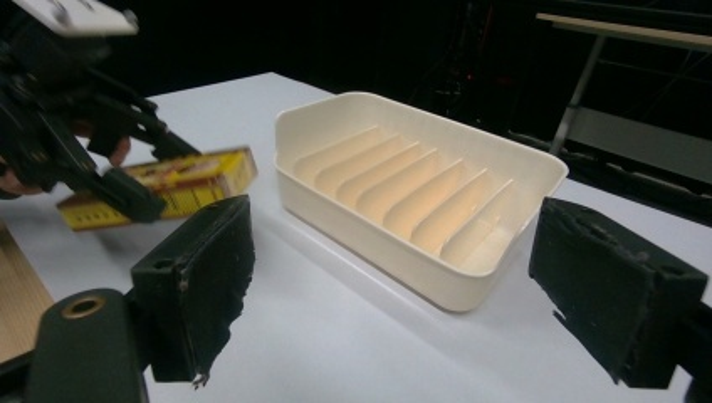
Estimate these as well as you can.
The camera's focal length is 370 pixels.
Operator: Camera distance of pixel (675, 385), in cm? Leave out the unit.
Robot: 24
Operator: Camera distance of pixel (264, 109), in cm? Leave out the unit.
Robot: 60
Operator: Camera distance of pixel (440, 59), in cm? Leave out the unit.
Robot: 163
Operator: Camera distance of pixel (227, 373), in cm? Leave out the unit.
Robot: 23
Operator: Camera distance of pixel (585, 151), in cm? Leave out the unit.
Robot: 194
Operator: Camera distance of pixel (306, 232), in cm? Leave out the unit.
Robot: 34
